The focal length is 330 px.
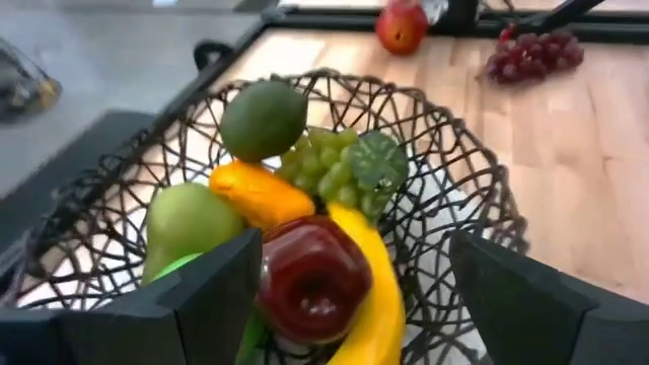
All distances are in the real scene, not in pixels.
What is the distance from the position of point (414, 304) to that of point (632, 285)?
0.173 m

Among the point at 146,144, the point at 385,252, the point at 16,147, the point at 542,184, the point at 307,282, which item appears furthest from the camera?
the point at 16,147

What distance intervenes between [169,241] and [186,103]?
12.67 inches

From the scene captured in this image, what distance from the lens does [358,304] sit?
0.188m

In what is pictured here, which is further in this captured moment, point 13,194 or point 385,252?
point 13,194

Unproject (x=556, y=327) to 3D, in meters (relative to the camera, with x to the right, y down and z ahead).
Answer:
(0.045, 0.028, 0.064)

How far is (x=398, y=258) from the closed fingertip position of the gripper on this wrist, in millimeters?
192

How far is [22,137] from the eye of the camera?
83.75 inches

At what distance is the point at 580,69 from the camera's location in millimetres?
456

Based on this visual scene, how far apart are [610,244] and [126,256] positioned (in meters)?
0.444

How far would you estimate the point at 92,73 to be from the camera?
2.613 m

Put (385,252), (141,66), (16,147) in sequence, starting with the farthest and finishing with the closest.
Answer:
(141,66)
(16,147)
(385,252)

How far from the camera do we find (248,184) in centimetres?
28.0

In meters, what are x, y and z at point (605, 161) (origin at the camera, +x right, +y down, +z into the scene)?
(0.294, -0.025, 0.343)

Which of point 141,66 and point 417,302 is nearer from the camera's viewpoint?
point 417,302

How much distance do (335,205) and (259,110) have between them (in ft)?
0.344

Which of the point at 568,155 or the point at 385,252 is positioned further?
the point at 568,155

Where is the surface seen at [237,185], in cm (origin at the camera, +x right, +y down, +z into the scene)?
(-7.7, 0.0, 28.2)

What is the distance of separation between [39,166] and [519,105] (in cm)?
242.4

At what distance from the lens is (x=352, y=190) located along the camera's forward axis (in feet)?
0.893

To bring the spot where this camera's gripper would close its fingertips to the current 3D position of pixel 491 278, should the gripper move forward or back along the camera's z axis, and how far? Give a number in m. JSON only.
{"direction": "back", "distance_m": 0.026}

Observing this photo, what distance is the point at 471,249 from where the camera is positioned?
92 mm

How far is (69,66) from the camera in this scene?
2.738 m

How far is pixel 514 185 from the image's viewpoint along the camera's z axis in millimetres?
336

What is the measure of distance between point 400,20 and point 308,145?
12.32 inches

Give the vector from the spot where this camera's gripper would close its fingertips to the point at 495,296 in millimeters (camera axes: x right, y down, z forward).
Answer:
(32, 9, -28)

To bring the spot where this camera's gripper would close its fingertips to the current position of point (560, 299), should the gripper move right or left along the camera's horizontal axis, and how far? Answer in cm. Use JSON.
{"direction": "right", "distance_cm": 3.5}
